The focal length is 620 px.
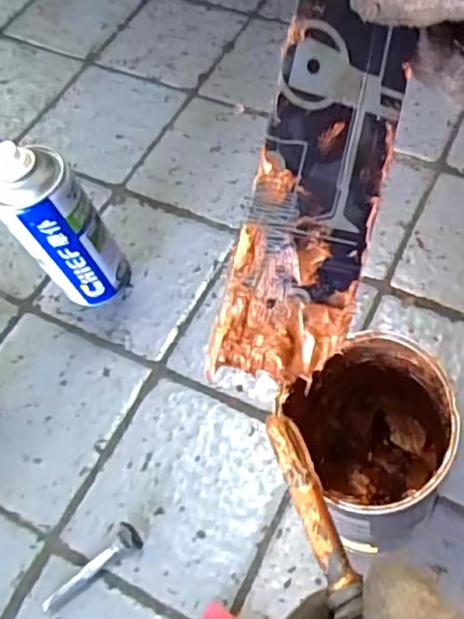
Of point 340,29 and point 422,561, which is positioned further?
point 422,561

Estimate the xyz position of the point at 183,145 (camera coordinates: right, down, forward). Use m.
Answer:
(-0.054, -0.188, 0.705)

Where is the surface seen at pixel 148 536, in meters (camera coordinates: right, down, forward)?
(-0.060, 0.172, 0.517)

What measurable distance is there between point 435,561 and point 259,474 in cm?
14.8

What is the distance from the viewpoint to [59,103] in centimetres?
76.8

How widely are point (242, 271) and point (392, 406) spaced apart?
0.830ft

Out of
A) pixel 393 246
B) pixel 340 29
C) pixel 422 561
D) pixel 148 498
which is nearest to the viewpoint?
pixel 340 29

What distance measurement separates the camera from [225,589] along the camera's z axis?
0.491m

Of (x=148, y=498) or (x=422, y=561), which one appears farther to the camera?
(x=148, y=498)

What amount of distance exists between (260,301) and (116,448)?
1.147 feet

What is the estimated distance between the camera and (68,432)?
57.0 centimetres

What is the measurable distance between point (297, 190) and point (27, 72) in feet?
2.252

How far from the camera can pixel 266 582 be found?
0.484 m

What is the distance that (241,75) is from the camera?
74.1cm

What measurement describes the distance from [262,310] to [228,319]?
14 millimetres

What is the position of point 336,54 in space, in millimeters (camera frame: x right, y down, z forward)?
(40, -98, 226)

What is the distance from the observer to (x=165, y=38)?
78.9 cm

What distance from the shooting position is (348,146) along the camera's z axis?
236mm

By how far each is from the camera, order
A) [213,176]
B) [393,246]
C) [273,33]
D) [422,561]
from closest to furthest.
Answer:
[422,561] → [393,246] → [213,176] → [273,33]

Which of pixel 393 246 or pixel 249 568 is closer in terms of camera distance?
pixel 249 568

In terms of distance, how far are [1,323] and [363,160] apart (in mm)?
484

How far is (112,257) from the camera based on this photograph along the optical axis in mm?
582

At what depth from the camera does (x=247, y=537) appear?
1.649 ft
